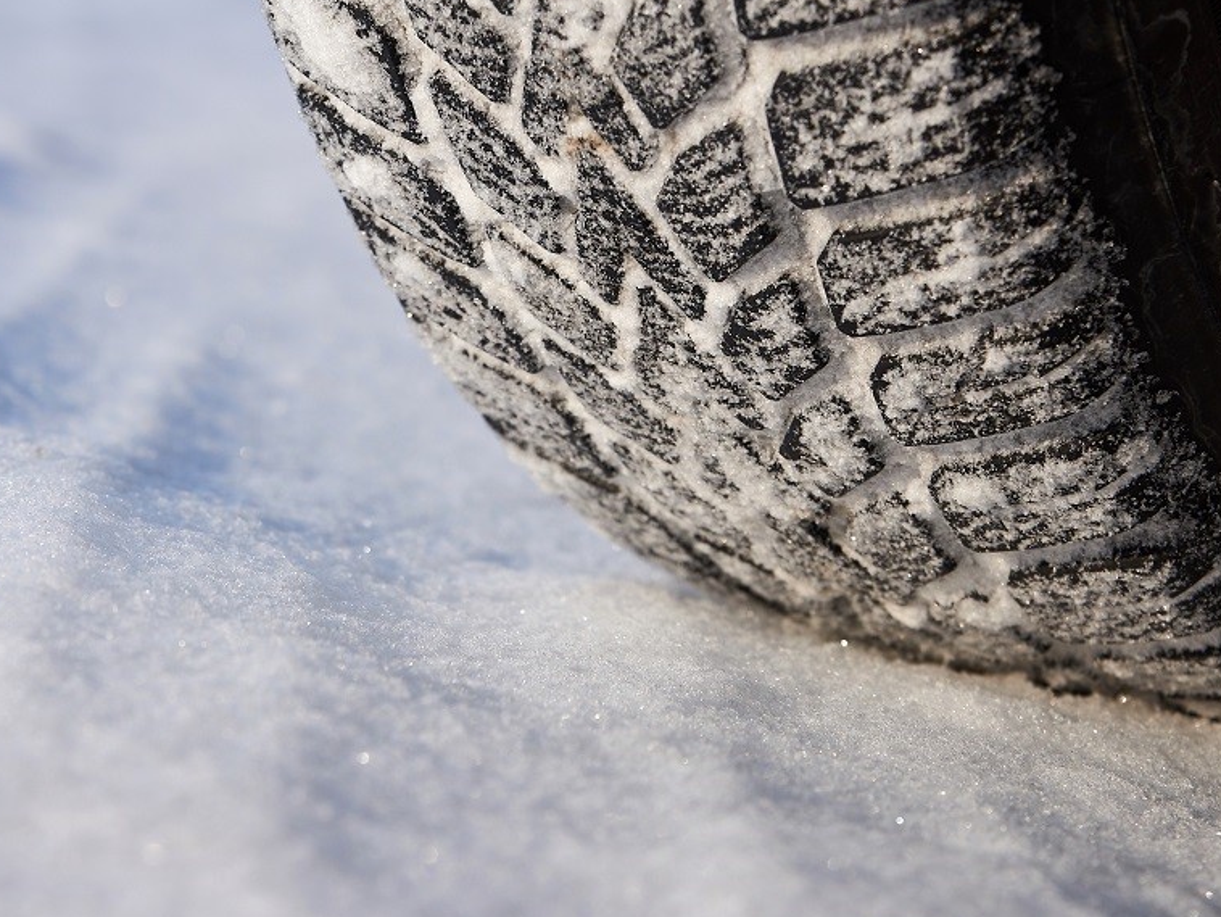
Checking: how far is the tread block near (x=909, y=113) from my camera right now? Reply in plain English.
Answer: Close to 0.356 m.
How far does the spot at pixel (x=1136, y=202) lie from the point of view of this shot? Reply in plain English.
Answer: It's 0.362 m away.
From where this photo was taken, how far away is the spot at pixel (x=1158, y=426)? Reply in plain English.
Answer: It's roughly 0.382 m from the lens.
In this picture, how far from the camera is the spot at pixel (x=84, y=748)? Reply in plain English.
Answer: Depth: 0.371 m.
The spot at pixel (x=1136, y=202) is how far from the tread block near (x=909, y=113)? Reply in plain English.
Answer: Estimated: 0.043 m.
